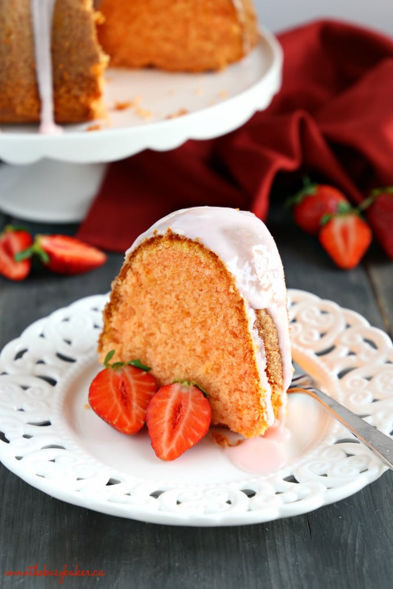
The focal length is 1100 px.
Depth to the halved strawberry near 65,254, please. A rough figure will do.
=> roughly 27 inches
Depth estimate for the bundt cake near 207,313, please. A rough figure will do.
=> roughly 19 inches
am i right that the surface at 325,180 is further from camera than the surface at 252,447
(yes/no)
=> yes
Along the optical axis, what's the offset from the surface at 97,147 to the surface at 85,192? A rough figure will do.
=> roughly 5 inches
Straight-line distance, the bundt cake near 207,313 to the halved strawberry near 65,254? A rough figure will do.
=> roughly 8 inches
